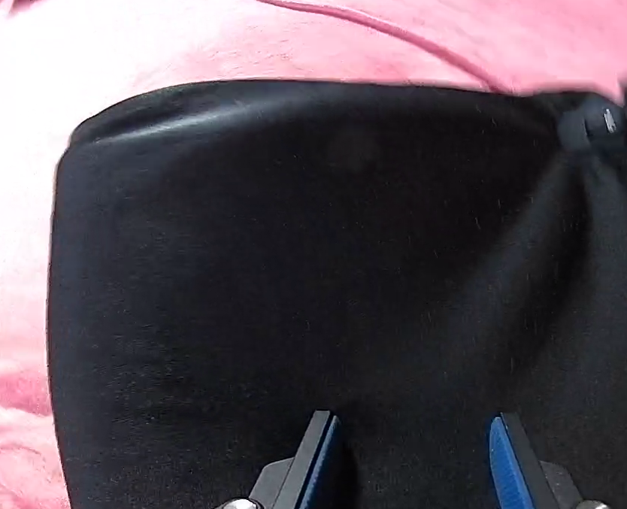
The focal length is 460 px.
Distance to the spot at (375, 46) exceeds distance to the spot at (180, 367) by how much?
=> I'd say 24.7 cm.
What's the straight distance from the spot at (280, 256) over to the spot at (564, 72)?
=> Around 36.4 cm, point to point.
From the viewpoint of this shot, is the spot at (280, 256) under 7.5 cm away?
=> Nope
Would the spot at (118, 315) be farther from the viewpoint than the spot at (398, 445)?
=> Yep
distance from camera to the spot at (613, 280)?
=> Approximately 14.9 cm.
What's the camera depth reading for the spot at (564, 72)?
=> 36.6 cm, roughly.
